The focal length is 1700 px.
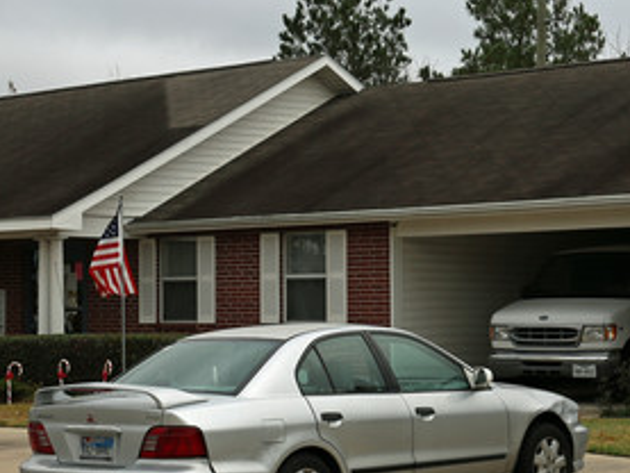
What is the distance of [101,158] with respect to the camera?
98.2ft

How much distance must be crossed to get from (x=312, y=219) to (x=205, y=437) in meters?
15.4

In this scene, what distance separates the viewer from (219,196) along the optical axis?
94.0ft

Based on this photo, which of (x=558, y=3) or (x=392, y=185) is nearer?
(x=392, y=185)

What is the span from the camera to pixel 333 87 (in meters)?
33.5

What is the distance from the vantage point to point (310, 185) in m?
27.7

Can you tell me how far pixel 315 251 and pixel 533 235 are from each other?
406 centimetres

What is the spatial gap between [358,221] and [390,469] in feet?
46.1

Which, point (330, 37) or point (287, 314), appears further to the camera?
point (330, 37)

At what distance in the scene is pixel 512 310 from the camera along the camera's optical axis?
23513 mm

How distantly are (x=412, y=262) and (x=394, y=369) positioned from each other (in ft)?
44.7

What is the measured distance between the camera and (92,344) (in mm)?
26258

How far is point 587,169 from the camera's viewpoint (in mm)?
24129

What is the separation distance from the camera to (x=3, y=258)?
31.4 meters

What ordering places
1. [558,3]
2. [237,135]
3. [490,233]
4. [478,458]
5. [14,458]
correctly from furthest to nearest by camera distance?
[558,3] > [237,135] > [490,233] > [14,458] > [478,458]

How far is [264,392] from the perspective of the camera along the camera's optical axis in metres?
11.2

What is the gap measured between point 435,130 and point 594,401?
6.75m

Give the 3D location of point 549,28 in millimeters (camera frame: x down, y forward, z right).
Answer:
(-6345, 51850, 7142)

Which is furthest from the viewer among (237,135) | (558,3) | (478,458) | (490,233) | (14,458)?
(558,3)

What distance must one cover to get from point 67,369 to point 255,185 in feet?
16.1

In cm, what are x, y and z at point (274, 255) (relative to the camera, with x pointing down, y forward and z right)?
(31, 2709, -65)

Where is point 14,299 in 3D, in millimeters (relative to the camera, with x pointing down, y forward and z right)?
(1142, 31059, -5483)

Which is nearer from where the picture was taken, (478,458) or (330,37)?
(478,458)
